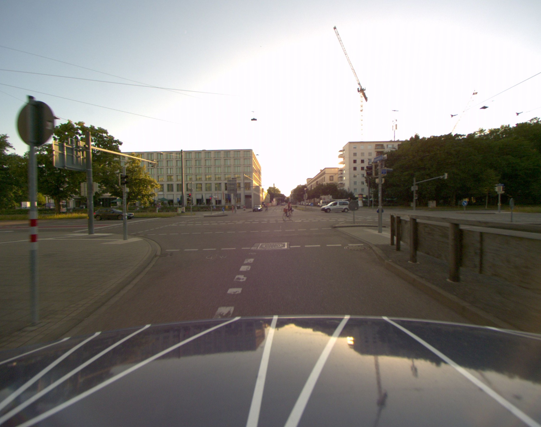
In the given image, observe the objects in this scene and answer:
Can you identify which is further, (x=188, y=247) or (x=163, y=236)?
(x=163, y=236)

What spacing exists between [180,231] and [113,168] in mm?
31131

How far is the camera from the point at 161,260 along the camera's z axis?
22.6 ft

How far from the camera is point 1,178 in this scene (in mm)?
39316

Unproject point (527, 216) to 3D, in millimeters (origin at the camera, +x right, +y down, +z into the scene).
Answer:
(25798, 268, 20619)

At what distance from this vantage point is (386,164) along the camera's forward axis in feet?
172

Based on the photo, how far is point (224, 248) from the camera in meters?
8.46

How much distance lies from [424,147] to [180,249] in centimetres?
5287

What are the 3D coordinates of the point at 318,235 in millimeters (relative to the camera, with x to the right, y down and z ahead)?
(2370, 1095, 10358)

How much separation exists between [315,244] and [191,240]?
20.4ft

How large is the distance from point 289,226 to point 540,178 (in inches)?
2179

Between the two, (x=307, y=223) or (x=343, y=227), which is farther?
(x=307, y=223)

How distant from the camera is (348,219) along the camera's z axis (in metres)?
18.8

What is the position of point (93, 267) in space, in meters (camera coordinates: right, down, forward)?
(-4.84, 1.46, 5.97)

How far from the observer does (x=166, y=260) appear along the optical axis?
696cm

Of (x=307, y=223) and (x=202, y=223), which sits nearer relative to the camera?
(x=307, y=223)

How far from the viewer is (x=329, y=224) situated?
47.9ft

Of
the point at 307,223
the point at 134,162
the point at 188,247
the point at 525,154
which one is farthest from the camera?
the point at 525,154

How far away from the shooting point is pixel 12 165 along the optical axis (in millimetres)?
41319

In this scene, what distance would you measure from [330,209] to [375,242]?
2532 cm

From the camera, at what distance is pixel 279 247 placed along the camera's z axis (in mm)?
7988

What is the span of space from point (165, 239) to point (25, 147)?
9135mm

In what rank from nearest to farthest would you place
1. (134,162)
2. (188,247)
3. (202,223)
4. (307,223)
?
(188,247)
(307,223)
(202,223)
(134,162)
